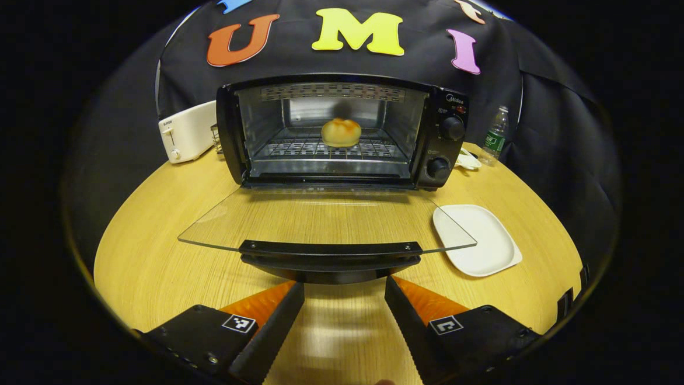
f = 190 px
1. Compute the depth of the point at column 405, row 329 in camera coordinates. Measure in centimeters.
About 7.9 cm.
2. Compute the depth of the point at column 235, row 150 in camera coordinates. Measure in centimeters.
About 20.2 cm.
3. Compute the depth of the point at column 456, row 128 in camera coordinates. Measure in centimeters.
About 17.0 cm.
4. Compute the depth of the point at column 321, row 222 in camera coordinates. Measure in centimeters.
About 20.6 cm.
